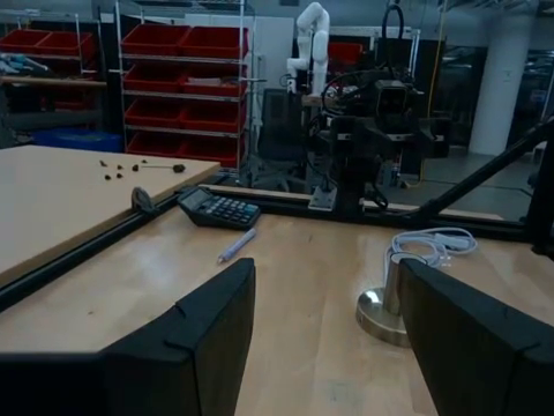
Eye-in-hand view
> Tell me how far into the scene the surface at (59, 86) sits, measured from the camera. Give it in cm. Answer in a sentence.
As far as I can tell, the surface at (59, 86) is 327.4cm from the camera.
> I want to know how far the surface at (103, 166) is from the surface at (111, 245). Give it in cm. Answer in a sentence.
The surface at (103, 166) and the surface at (111, 245) are 56.4cm apart.
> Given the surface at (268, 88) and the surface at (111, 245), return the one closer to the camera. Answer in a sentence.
Between the surface at (111, 245) and the surface at (268, 88), the nearer to the camera turns out to be the surface at (111, 245).
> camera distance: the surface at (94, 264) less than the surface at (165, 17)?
Yes.
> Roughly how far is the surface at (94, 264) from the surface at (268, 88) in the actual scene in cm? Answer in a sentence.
The distance from the surface at (94, 264) to the surface at (268, 88) is 318.4cm.
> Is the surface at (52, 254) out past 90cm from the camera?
No.
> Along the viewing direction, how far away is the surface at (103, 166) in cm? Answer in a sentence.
As far as I can tell, the surface at (103, 166) is 107.0cm from the camera.
